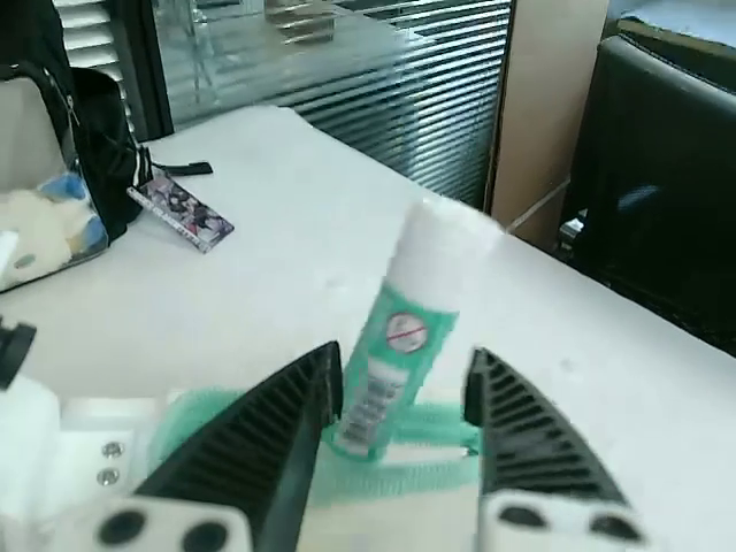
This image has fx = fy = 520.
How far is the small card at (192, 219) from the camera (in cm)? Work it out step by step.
True size ≈ 9.7 cm
Endpoints: (146, 184), (220, 240)
Apparent size = √((220 − 146)² + (240 − 184)²) = 93 px
Distance = focal length × true size ÷ apparent size = 520 × 9.7 ÷ 93 = 54.2 cm
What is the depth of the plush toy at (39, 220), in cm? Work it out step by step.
True size ≈ 7.8 cm
Endpoints: (29, 190), (56, 270)
Apparent size = √((56 − 29)² + (270 − 190)²) = 84 px
Distance = focal length × true size ÷ apparent size = 520 × 7.8 ÷ 84 = 48.3 cm
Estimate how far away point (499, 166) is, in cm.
118.3
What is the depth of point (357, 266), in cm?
52.3
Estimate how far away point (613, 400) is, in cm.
41.8
